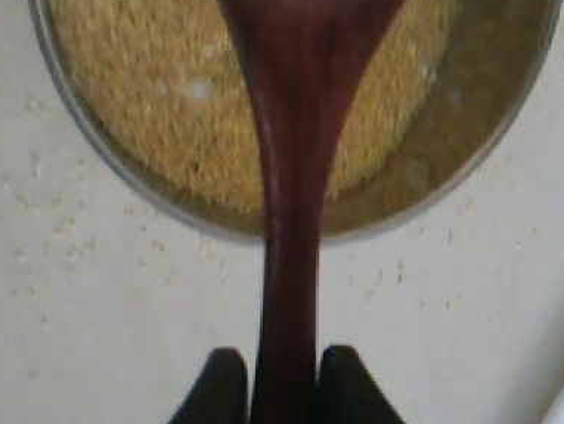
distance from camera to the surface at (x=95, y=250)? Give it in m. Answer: Approx. 0.252 m
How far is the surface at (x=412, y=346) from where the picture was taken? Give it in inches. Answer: Approx. 11.9 in
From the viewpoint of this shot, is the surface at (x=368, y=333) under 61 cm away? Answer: Yes
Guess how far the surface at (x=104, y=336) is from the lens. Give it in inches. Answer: Approx. 10.3 in
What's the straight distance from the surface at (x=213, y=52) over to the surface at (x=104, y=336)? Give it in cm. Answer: Approx. 11.8 cm
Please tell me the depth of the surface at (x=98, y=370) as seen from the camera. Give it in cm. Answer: Approx. 26.6 cm
